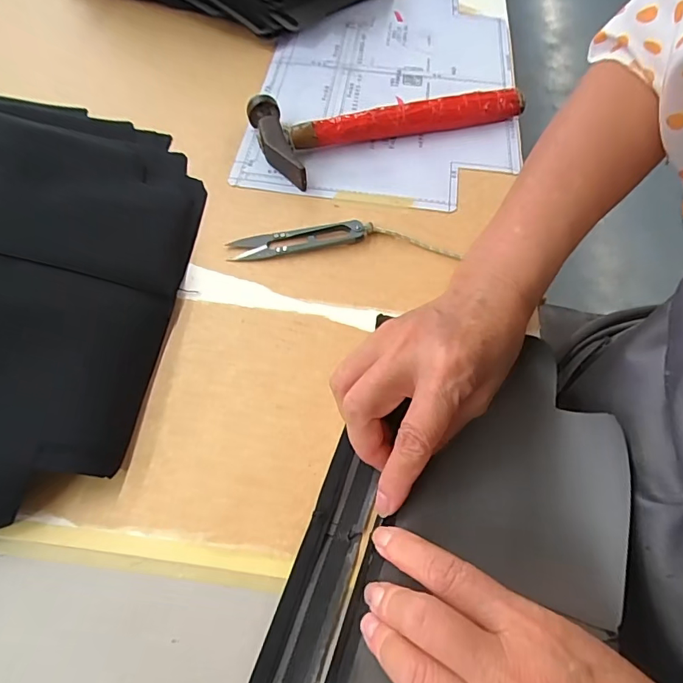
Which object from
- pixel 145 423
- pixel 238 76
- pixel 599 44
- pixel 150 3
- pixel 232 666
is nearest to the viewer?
pixel 232 666

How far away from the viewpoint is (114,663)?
227 millimetres

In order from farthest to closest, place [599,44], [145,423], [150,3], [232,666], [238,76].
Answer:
[150,3], [238,76], [599,44], [145,423], [232,666]

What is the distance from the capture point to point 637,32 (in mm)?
292

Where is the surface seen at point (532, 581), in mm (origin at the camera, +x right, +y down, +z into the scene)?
(100, 126, 243)

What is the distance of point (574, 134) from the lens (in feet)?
0.99

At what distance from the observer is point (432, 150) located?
16.45 inches

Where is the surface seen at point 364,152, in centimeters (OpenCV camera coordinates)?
(2.1, -16.7, 41.0)

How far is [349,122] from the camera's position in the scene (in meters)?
0.40

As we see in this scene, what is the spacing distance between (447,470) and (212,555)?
13.9cm

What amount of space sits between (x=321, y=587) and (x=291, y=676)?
4.0cm

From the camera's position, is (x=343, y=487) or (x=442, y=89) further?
(x=442, y=89)

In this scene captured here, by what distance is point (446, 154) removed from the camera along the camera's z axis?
1.350ft

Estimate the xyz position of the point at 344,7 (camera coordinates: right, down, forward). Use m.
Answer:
(0.003, -0.381, 0.530)

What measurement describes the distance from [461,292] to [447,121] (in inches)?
8.71

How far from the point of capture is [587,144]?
29.8 cm

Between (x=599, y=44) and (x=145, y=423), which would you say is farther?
(x=599, y=44)

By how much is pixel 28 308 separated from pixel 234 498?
6.49 inches

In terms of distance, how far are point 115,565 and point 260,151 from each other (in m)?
0.32

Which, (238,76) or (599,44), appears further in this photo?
(238,76)

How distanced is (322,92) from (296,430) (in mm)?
345

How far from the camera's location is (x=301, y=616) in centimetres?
23.4

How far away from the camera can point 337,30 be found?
50.2cm
